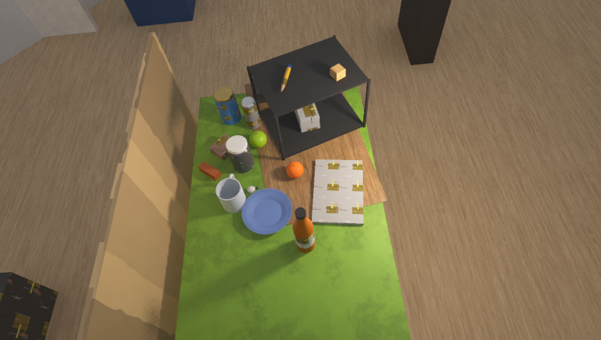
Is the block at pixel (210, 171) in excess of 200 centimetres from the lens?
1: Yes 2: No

2

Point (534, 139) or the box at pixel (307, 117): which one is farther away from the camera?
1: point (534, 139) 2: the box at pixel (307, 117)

1

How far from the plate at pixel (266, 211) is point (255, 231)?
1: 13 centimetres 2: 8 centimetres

2

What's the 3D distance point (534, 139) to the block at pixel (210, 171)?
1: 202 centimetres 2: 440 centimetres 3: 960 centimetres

1

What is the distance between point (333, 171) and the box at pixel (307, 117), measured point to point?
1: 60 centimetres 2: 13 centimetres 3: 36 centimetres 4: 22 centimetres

4

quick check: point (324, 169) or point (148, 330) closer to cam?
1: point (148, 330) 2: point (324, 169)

1

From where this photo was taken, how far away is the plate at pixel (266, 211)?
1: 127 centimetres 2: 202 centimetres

1

